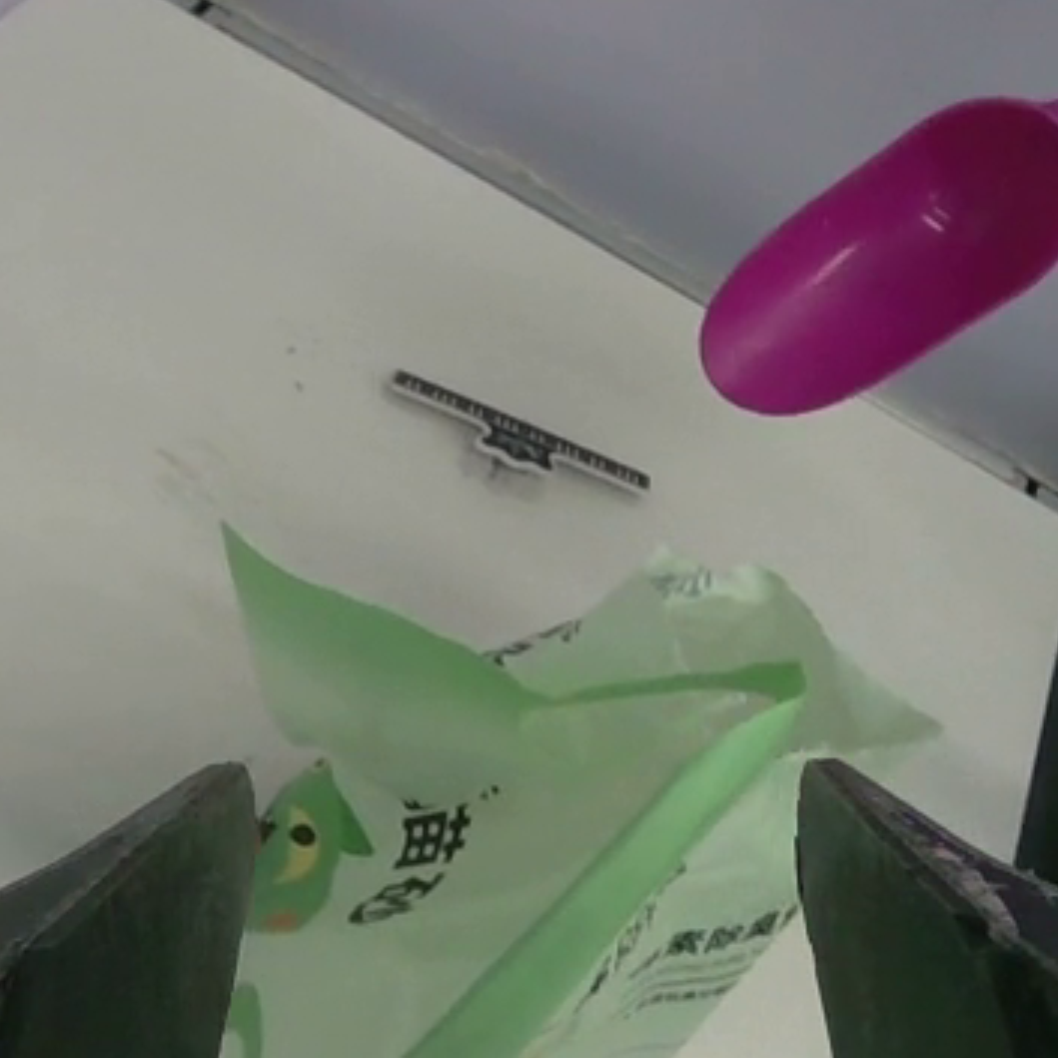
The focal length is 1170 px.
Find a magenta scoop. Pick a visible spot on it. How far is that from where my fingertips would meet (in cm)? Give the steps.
Where the fingertips would meet: at (518, 782), depth: about 14.9 cm
Magenta scoop: at (960, 214), depth: about 34.7 cm
Ahead = object depth - fingertip depth = 34.7 - 14.9 = 19.8 cm
Right of the fingertips: about 12.9 cm
Down from the fingertips: about -14.3 cm
Distance = sqrt(ahead^2 + right^2 + down^2) = sqrt(19.8^2 + 12.9^2 + (-14.3)^2) = 27.6 cm
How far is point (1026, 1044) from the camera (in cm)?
7.9
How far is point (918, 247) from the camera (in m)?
0.35
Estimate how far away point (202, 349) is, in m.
0.59
